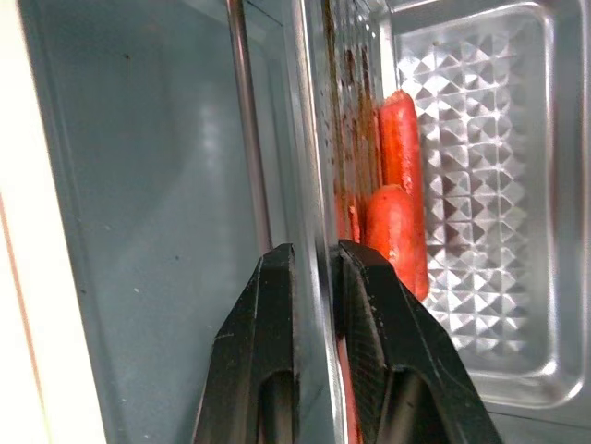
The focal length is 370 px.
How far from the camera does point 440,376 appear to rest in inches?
2.28

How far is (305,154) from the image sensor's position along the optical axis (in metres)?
0.089

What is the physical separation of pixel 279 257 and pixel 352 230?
0.046 meters

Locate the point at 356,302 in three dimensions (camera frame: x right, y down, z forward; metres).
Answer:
(0.014, 0.017, 0.076)

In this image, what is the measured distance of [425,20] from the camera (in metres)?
0.218

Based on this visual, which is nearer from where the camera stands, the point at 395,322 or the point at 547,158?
the point at 395,322

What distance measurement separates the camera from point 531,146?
206mm

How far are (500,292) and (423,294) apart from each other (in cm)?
7.7

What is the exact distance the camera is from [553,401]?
203mm

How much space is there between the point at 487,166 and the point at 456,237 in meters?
0.047

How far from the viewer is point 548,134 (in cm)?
20.0

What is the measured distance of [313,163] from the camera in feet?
0.293

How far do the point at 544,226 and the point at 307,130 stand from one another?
188 millimetres

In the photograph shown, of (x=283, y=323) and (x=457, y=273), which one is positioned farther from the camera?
(x=457, y=273)

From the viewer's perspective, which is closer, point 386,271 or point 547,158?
point 386,271

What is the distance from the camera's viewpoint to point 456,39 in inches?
8.50

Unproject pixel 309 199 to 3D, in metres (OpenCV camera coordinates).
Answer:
(0.005, -0.006, 0.091)

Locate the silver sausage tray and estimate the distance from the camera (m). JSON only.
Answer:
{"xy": [480, 185], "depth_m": 0.219}
